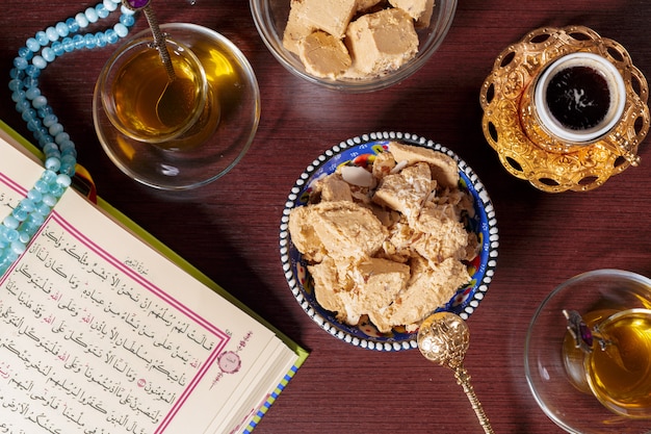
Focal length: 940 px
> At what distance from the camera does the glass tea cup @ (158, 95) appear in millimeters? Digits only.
646
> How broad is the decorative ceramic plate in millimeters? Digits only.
147
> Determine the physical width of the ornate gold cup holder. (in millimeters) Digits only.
112
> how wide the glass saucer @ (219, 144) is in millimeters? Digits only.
112
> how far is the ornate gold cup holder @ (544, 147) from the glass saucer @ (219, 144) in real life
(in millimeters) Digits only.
221
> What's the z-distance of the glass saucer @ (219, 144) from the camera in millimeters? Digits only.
656
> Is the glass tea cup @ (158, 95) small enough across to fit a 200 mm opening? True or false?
true
